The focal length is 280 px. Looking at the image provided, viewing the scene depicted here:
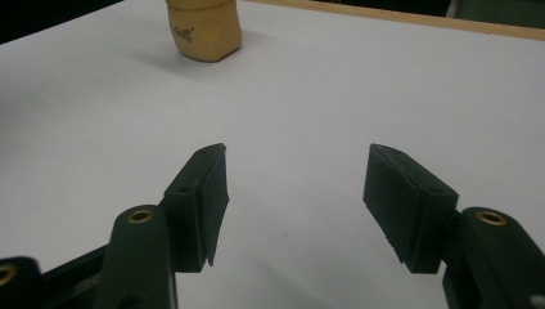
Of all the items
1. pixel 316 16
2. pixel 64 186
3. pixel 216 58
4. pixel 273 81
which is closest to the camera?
pixel 64 186

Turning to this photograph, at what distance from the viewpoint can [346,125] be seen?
22.1 centimetres

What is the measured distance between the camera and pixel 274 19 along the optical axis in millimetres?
398

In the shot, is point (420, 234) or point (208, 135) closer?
point (420, 234)

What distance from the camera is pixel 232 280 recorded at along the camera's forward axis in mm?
145

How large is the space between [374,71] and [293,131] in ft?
0.386

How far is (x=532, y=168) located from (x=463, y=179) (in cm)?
4.4

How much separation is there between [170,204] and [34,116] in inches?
11.61

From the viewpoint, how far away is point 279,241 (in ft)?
0.516

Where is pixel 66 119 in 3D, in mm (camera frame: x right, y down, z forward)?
(-198, -35, 268)

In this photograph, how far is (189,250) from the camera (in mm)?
77

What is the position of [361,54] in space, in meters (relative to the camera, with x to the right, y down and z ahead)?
(0.098, -0.109, 0.301)

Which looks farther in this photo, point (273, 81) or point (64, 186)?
point (273, 81)

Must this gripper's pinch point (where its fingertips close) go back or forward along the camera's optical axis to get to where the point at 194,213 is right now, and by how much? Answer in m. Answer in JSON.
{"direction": "back", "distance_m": 0.039}

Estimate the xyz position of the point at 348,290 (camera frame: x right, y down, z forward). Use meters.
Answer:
(0.038, 0.065, 0.135)

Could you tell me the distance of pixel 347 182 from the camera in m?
0.181

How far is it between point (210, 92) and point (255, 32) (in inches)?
5.64

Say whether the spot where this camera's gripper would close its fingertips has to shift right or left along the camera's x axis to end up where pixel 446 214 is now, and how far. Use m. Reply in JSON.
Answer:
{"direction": "right", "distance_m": 0.036}

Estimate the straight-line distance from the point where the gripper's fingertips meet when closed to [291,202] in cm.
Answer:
6.6

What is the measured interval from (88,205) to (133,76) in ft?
0.586

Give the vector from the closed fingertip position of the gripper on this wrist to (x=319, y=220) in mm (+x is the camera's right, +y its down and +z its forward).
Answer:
(19, 30, 51)

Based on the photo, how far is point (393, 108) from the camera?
23.0 centimetres

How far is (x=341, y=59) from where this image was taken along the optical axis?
0.298 meters

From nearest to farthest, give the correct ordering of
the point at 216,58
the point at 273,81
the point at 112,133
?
the point at 112,133, the point at 273,81, the point at 216,58

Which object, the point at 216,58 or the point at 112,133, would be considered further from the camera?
the point at 216,58

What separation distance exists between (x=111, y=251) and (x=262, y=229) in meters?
0.112

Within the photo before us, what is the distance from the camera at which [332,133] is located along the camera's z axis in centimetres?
21.6
